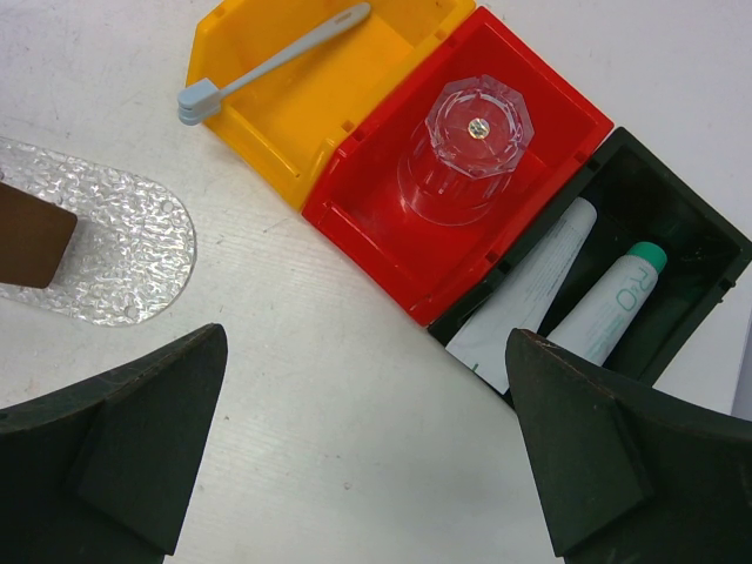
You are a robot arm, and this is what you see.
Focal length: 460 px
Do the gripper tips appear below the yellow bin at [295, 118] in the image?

yes

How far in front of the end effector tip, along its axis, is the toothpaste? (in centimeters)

11.9 cm

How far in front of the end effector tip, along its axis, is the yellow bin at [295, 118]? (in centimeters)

25.5 cm

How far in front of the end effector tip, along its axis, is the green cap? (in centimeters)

15.1 cm

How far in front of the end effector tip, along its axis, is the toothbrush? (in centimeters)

26.0 cm

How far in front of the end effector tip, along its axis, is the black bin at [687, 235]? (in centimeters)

14.8 cm

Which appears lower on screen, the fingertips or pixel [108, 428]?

pixel [108, 428]

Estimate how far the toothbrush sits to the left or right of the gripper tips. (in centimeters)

left 6.7 cm

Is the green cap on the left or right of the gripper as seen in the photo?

right

